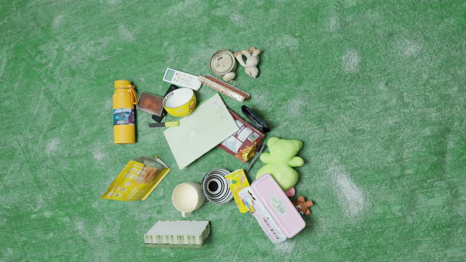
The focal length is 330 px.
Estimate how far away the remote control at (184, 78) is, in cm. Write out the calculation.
Edge pixels: (164, 74), (201, 85)
True size across the view ≈ 14.1 cm
Size in the image = √((201 − 164)² + (85 − 74)²) = 39 px
Distance from the camera = focal length × true size / size in the image = 330 × 14.1 / 39 = 119.3 cm
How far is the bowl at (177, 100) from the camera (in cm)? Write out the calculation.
Edge pixels: (162, 102), (196, 102)
True size across the view ≈ 11.9 cm
Size in the image = 196 − 162 = 34 px
Distance from the camera = focal length × true size / size in the image = 330 × 11.9 / 34 = 115.5 cm
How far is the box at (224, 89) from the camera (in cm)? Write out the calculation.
Edge pixels: (199, 75), (247, 99)
True size across the view ≈ 18.3 cm
Size in the image = √((247 − 199)² + (99 − 75)²) = 54 px
Distance from the camera = focal length × true size / size in the image = 330 × 18.3 / 54 = 111.8 cm
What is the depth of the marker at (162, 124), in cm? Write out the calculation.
Edge pixels: (148, 125), (179, 123)
True size across the view ≈ 11.3 cm
Size in the image = √((179 − 148)² + (125 − 123)²) = 31 px
Distance from the camera = focal length × true size / size in the image = 330 × 11.3 / 31 = 120.3 cm
